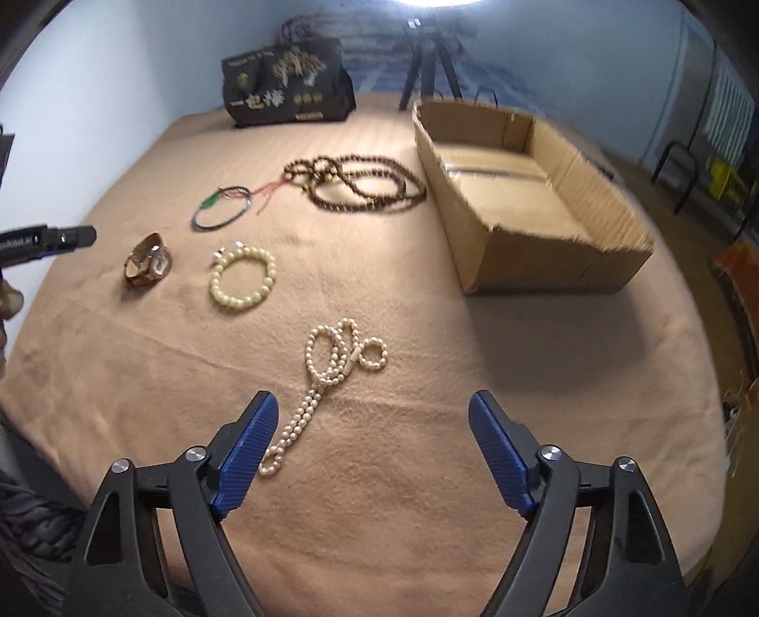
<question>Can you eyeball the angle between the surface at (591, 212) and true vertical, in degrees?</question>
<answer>11°.</answer>
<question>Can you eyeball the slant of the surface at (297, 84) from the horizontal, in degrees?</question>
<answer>75°.</answer>
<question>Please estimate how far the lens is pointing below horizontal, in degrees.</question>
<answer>57°.</answer>
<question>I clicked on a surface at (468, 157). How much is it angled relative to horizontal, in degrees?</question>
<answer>1°.</answer>
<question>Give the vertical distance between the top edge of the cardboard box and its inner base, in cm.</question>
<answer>6.2 cm.</answer>
